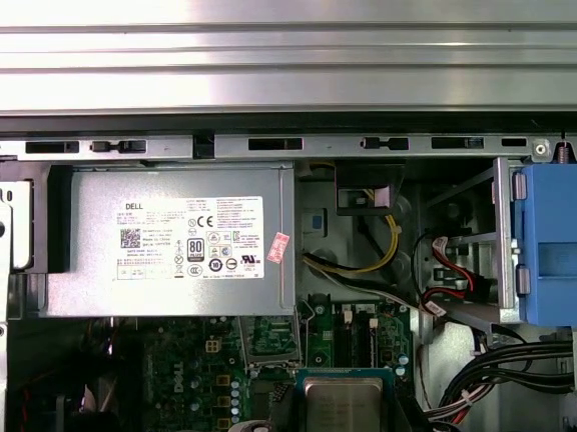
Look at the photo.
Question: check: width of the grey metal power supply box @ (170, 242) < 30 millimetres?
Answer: Nope.

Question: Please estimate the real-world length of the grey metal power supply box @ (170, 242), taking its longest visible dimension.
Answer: 11.5 centimetres.

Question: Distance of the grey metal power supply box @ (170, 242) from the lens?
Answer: 20.5 centimetres.

